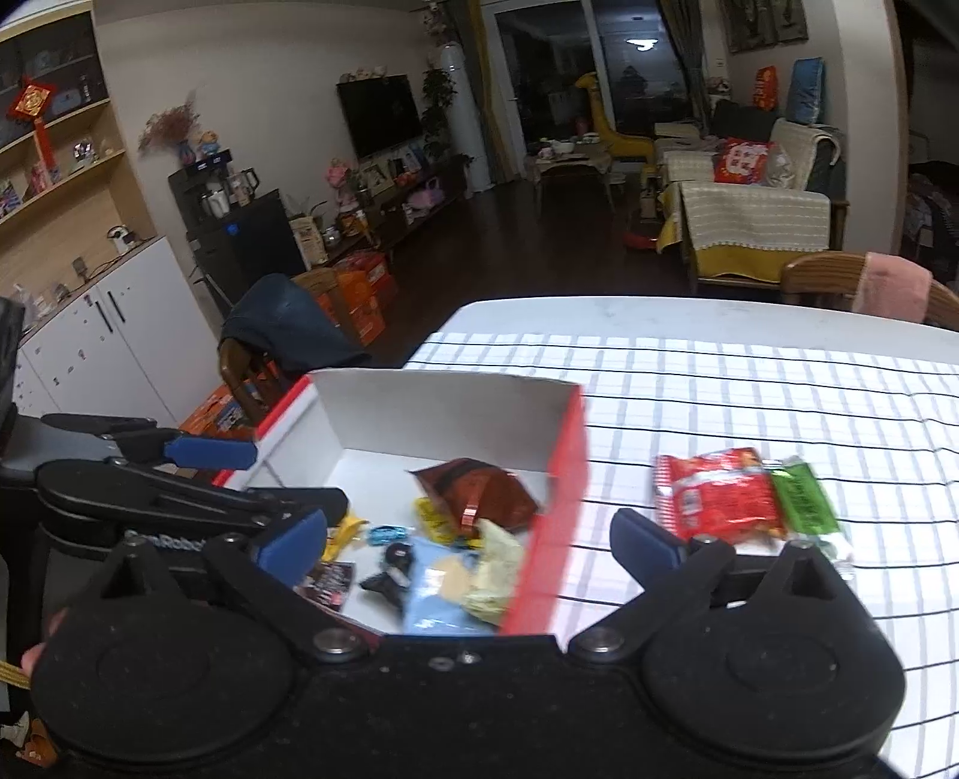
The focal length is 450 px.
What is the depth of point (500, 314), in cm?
65.8
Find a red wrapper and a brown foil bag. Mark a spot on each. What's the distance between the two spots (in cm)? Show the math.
Red wrapper: pixel (720, 493), depth ≈ 30.8 cm
Brown foil bag: pixel (467, 491), depth ≈ 32.8 cm
Gap across the image ≈ 19.9 cm
Depth gap = 32.8 - 30.8 = 2.0 cm
Total distance = √(gap across the image² + depth gap²) = √(19.9² + 2.0²) = 20.0 cm
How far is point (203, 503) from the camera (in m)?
0.12
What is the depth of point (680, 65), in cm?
316.0
